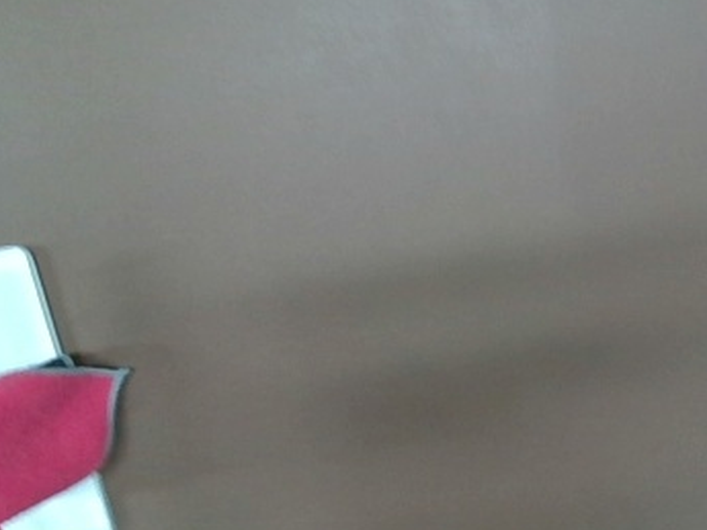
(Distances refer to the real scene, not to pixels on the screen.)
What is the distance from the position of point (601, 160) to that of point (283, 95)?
224 millimetres

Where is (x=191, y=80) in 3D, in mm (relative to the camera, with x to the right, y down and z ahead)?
(-109, -127, 564)

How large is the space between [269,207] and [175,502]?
9.45 inches

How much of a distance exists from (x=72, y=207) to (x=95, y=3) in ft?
0.467

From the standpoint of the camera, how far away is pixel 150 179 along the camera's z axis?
0.581 m

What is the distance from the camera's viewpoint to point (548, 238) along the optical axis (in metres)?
0.549

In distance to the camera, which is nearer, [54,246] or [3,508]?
[3,508]

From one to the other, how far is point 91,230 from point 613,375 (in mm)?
390

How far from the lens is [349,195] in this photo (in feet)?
1.846

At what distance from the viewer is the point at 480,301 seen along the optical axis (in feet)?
1.848

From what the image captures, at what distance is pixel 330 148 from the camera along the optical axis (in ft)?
1.833

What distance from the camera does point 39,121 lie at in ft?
1.917

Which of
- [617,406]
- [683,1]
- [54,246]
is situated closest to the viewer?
[683,1]

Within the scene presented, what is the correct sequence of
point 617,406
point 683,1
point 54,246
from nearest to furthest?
point 683,1, point 617,406, point 54,246

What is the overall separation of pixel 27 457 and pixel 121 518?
0.384 feet

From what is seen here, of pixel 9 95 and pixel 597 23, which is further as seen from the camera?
pixel 9 95

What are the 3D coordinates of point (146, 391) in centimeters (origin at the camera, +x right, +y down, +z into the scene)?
(-15.1, 9.4, 61.0)

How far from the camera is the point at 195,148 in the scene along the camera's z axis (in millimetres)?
572

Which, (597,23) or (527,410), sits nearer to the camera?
(597,23)

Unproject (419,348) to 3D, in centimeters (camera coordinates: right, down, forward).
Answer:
(4.9, 6.1, 57.6)

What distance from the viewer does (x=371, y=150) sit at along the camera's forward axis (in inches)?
21.85

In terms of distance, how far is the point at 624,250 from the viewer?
54.3 centimetres
